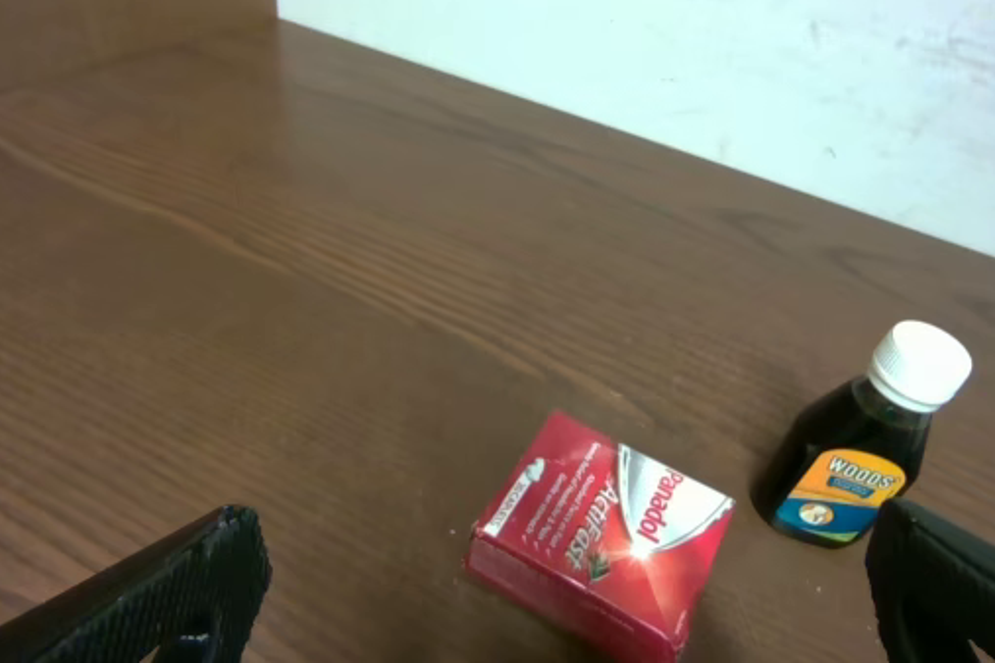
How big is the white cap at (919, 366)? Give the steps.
Actual size: about 3.3 cm
Edge pixels: (895, 403), (943, 331)
Size in pixels = sqrt((943 - 895)^2 + (403 - 331)^2) = 87 px
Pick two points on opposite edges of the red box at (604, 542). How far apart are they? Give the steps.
Actual size: about 8.2 cm
Edge pixels: (501, 490), (699, 591)
Size in pixels = sqrt((699 - 501)^2 + (591 - 490)^2) = 222 px
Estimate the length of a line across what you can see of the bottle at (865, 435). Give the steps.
Actual size: about 4.7 cm
Edge pixels: (825, 396), (913, 480)
Size in pixels = sqrt((913 - 825)^2 + (480 - 396)^2) = 122 px
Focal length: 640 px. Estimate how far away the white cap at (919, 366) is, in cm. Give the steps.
Depth = focal length * actual size / size in pixels = 640 * 3.3 / 87 = 24.3 cm
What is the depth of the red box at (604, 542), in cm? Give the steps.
Depth = focal length * actual size / size in pixels = 640 * 8.2 / 222 = 23.6 cm
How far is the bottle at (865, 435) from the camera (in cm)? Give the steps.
Depth = focal length * actual size / size in pixels = 640 * 4.7 / 122 = 24.7 cm
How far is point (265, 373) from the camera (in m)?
0.311
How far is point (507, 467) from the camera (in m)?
0.295
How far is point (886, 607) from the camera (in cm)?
7.8
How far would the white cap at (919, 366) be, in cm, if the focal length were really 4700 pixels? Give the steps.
Depth = focal length * actual size / size in pixels = 4700 * 3.3 / 87 = 178.3 cm
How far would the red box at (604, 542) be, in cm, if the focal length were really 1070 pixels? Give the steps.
Depth = focal length * actual size / size in pixels = 1070 * 8.2 / 222 = 39.5 cm
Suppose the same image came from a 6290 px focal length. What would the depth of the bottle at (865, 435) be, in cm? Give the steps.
Depth = focal length * actual size / size in pixels = 6290 * 4.7 / 122 = 242.3 cm
